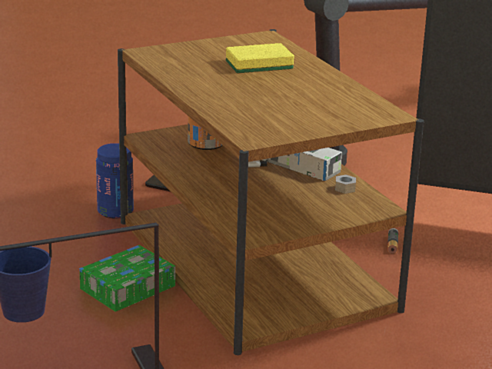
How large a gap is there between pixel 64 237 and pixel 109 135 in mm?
987

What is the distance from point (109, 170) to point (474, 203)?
71.0 centimetres

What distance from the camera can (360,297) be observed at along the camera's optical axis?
1.897 m

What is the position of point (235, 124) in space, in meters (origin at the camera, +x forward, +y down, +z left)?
(1.717, -0.088, 0.015)

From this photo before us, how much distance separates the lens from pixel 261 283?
6.333ft

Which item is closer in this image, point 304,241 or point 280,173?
point 304,241

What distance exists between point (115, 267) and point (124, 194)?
234 mm

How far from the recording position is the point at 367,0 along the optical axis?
2.276 meters

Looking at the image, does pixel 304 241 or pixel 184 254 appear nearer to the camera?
pixel 304 241

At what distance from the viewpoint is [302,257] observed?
201.5cm

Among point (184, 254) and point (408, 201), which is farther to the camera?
point (184, 254)

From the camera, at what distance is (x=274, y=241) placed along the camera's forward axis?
5.667ft

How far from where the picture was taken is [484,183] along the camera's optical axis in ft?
6.970

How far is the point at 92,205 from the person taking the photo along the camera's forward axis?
7.249ft

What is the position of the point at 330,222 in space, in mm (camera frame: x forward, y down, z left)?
(1789, 58, -130)

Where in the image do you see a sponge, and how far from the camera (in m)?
(259, 58), 1.917 m

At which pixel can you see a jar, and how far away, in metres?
(112, 181), 2.124 metres

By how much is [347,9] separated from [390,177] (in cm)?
35.7

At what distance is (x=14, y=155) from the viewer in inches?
94.73
